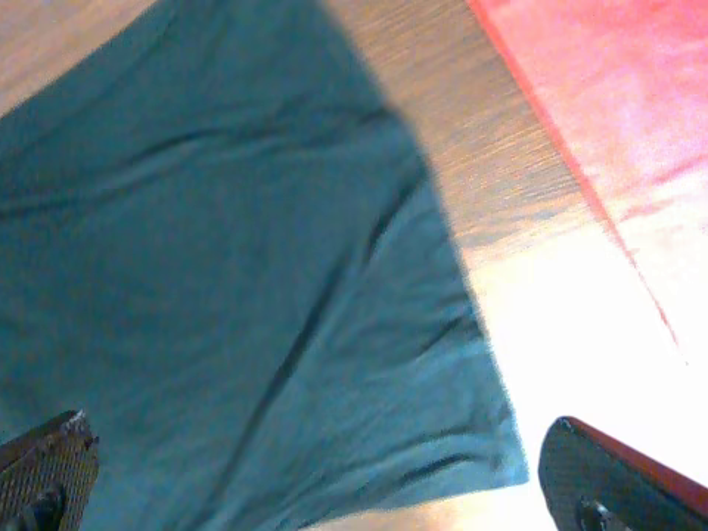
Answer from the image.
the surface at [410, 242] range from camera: 0.407 metres
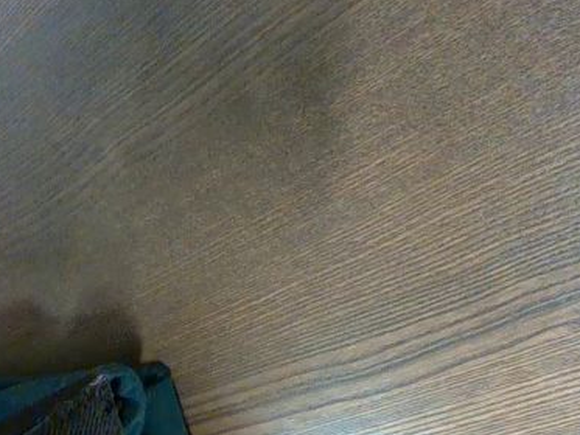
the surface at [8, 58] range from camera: 0.332 metres
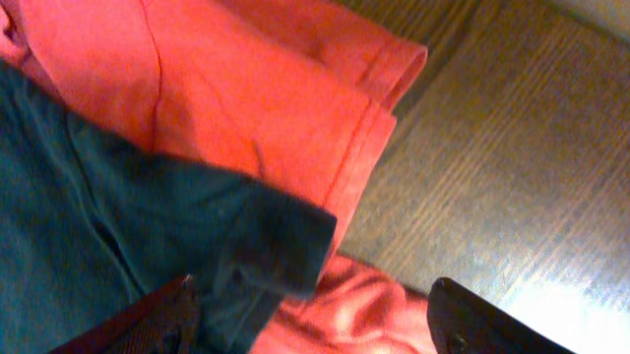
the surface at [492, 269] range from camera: 0.143 metres
